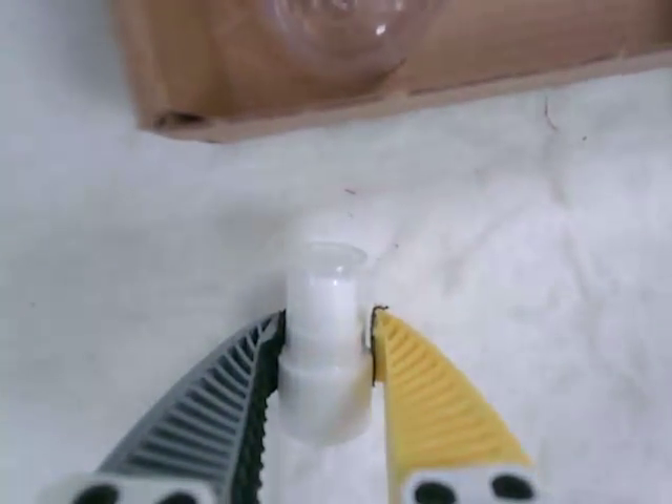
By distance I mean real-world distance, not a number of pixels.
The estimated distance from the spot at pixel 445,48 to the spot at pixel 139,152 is 9.1 centimetres.
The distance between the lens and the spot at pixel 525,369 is 14.9 centimetres.
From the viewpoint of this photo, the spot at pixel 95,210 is 13.5 centimetres away.
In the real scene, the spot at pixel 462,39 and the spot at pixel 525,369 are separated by 10.1 centimetres, point to point.
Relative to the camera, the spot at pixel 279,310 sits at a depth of 14.2 centimetres.
